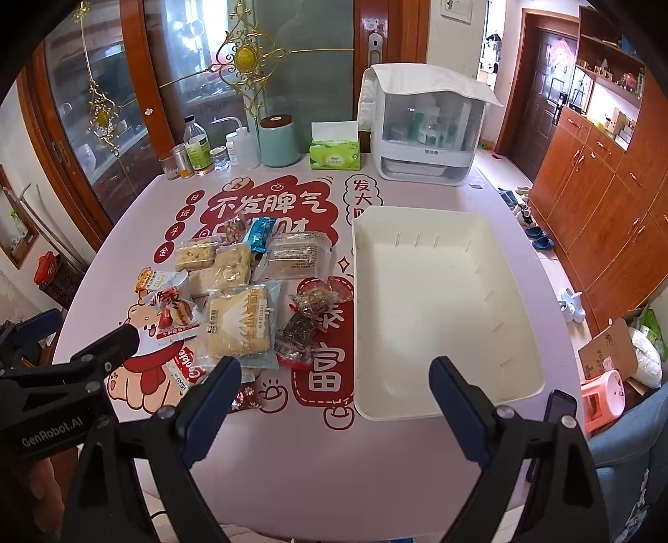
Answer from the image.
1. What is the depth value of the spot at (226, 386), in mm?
Roughly 96 mm from the viewpoint.
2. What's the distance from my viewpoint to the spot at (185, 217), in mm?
It's roughly 537 mm from the lens.
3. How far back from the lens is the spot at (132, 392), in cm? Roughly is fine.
Roughly 30 cm.
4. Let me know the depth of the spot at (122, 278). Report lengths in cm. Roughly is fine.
I'd say 43 cm.
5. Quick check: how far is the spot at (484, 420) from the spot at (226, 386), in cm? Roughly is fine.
~10 cm
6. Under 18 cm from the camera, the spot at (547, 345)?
no
